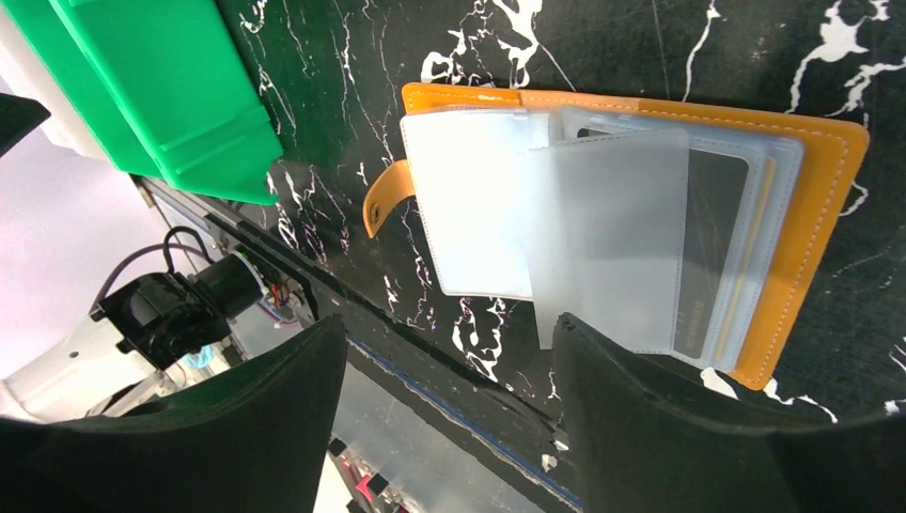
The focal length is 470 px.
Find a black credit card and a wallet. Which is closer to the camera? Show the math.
Black credit card: at (718, 171), depth ≈ 13.2 cm
Wallet: at (630, 211), depth ≈ 15.7 cm
Compare the depths: 13.2 < 15.7
Closer: black credit card
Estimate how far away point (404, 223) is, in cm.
28.2
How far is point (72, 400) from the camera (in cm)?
39.9
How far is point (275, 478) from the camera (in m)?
0.09
